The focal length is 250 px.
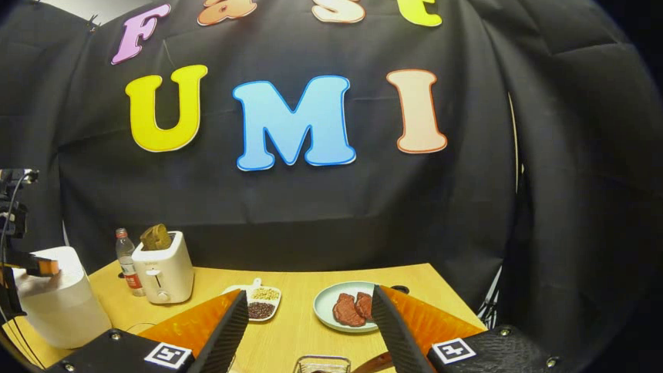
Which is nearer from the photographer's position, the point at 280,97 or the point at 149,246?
the point at 149,246

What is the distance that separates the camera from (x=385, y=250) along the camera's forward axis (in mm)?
762

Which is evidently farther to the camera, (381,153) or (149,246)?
(381,153)

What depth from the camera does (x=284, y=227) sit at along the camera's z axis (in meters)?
0.738

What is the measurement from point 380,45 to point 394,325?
0.868 metres

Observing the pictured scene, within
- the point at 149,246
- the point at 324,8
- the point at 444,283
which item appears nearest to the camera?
the point at 149,246

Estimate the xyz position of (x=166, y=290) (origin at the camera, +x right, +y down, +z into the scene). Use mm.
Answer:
(-416, 309, 478)

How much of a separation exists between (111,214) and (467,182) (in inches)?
50.95

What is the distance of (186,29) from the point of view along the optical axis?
62.8 cm

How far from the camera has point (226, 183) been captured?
0.713 metres

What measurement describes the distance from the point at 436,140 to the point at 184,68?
874mm

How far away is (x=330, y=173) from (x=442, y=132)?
0.394 m

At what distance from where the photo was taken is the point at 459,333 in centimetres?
8.0

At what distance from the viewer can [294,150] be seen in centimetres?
71.8

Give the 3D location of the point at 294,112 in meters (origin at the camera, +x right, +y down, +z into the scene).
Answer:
(-0.108, -0.253, 0.707)

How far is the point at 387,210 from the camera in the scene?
748mm

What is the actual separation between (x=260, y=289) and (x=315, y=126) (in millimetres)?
561

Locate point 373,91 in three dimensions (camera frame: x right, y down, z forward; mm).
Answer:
(137, -334, 714)

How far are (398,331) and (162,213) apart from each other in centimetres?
84.9

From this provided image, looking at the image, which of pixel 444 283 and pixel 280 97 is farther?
pixel 280 97

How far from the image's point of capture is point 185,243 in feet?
2.183

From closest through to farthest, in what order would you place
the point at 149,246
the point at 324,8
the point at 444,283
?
the point at 149,246 < the point at 444,283 < the point at 324,8

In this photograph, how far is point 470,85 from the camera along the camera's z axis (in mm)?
698
